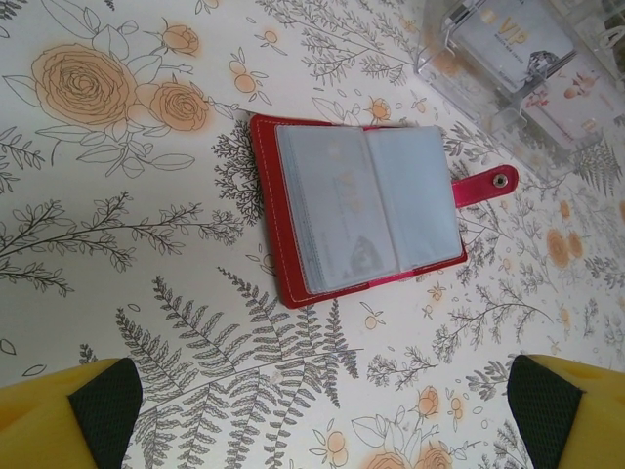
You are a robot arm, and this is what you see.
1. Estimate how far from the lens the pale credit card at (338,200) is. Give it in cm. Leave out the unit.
22.0
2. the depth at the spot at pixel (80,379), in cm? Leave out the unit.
7.9
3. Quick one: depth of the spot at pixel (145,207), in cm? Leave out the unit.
17.1
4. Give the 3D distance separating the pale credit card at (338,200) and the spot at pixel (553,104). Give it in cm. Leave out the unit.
25.6
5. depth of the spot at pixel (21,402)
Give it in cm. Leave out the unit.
7.1
